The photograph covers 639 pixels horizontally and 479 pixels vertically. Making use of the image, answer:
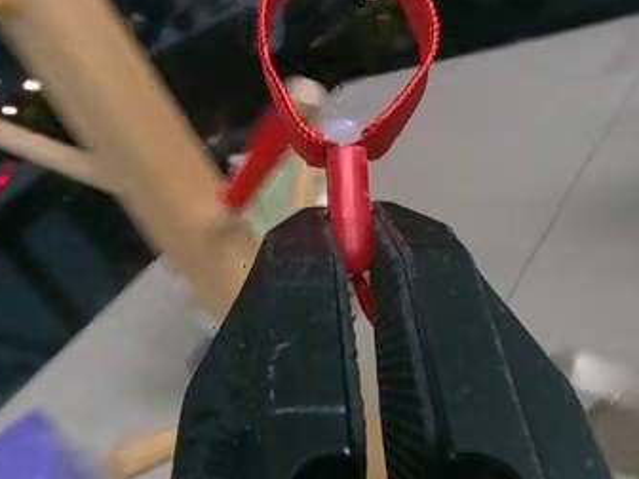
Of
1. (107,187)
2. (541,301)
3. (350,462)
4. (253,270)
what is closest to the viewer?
(350,462)

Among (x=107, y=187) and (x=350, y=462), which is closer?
(x=350, y=462)

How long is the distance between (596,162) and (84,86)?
36.9 cm

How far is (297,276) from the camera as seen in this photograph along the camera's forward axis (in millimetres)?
79

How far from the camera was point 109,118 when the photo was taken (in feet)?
0.662

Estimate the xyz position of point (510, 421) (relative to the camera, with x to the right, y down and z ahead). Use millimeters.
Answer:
(16, 15, 65)

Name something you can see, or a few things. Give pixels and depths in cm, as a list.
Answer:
- red keychain [347,204]: 10.0 cm

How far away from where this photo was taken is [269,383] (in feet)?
0.219

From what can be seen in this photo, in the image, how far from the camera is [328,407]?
0.211ft

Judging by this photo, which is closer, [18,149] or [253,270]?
[253,270]

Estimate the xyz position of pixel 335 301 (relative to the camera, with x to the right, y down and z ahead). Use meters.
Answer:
(0.001, 0.006, 0.075)

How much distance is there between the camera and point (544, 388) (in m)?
0.069

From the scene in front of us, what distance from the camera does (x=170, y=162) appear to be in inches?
8.23

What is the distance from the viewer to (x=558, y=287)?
1.308 feet

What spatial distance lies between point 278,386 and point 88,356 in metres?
0.590

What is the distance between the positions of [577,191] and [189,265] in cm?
31.1

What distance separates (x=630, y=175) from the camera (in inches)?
17.70
